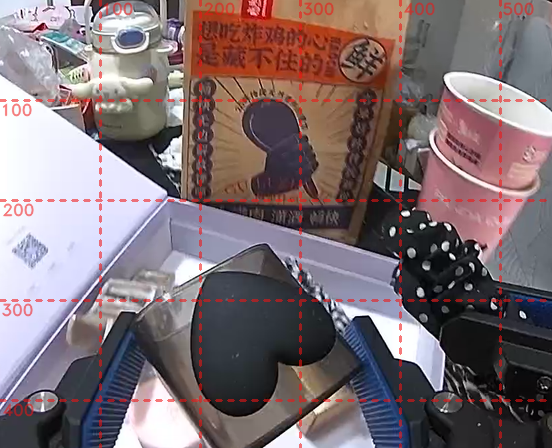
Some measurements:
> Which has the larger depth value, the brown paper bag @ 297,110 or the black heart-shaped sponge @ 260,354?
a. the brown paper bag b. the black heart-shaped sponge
a.
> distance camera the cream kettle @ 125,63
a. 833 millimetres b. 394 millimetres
b.
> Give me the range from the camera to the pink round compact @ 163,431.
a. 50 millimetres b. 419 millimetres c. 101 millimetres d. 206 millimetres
d.
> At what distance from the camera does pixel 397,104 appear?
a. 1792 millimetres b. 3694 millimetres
a.
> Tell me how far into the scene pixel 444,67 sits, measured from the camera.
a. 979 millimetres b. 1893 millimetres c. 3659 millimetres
b.
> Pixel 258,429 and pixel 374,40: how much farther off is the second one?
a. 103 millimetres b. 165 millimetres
b.
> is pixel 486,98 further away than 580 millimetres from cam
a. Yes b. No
b.
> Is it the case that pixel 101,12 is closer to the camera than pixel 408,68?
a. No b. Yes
b.
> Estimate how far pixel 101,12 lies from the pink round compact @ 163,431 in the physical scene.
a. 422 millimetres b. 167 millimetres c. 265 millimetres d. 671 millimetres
a.
